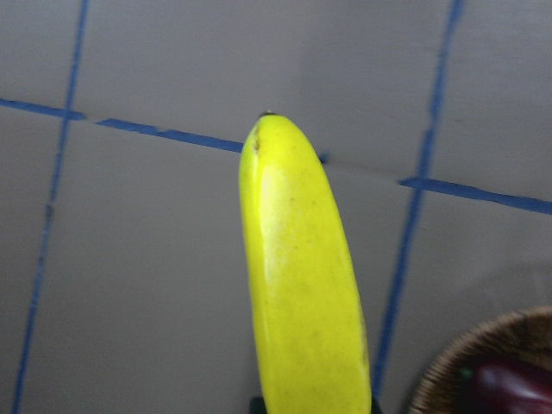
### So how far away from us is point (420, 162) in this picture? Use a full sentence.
The depth of point (420, 162) is 13.6 inches.

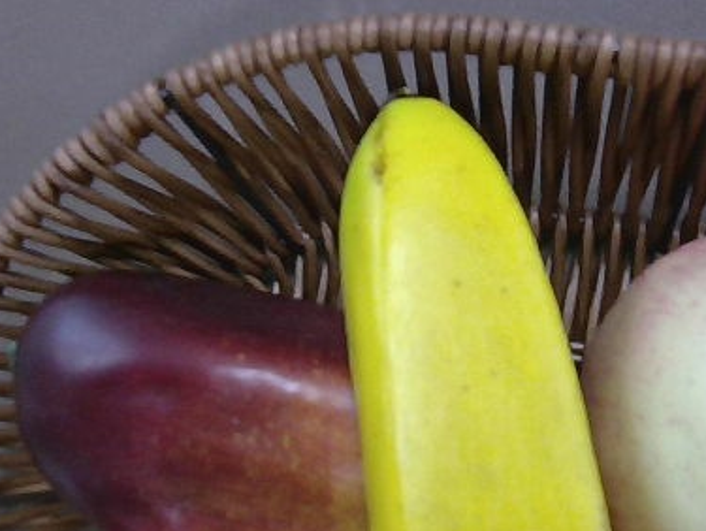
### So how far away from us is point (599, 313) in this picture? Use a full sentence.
The depth of point (599, 313) is 7.7 inches.

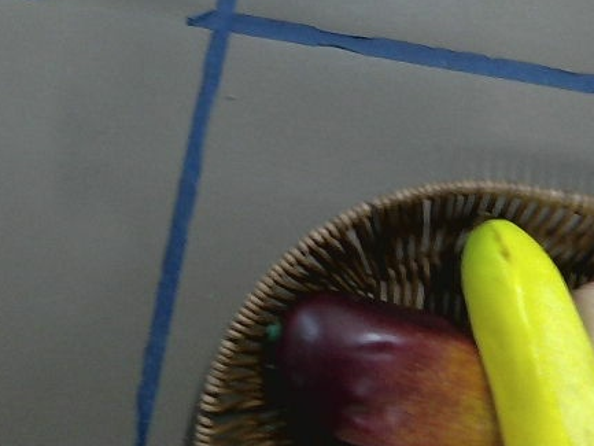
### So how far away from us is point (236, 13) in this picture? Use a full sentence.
The depth of point (236, 13) is 12.2 inches.

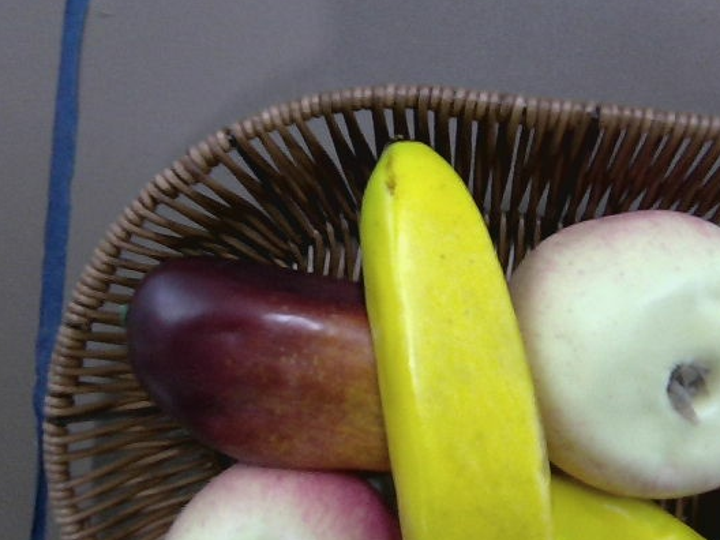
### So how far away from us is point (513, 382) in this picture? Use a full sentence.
The depth of point (513, 382) is 5.7 inches.

